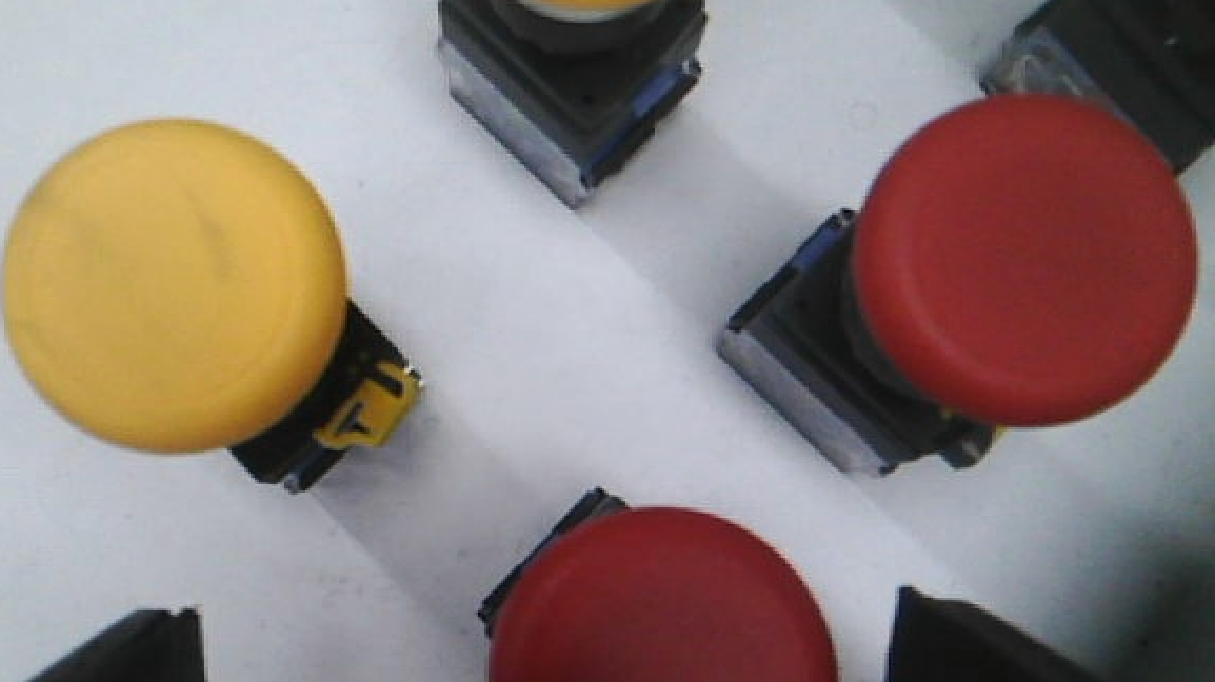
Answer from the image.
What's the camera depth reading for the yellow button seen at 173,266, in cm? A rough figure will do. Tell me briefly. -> 11 centimetres, roughly.
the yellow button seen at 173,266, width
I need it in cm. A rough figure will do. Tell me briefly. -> 4 centimetres
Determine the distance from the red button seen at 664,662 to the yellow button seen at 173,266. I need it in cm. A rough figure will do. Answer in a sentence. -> It's about 7 centimetres.
